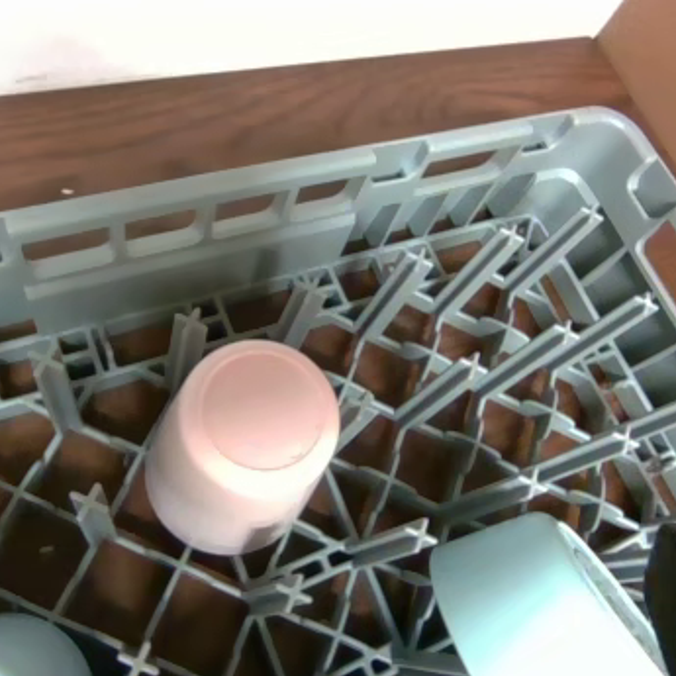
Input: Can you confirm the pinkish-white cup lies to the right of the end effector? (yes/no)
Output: no
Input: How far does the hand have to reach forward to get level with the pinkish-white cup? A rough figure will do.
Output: 4 in
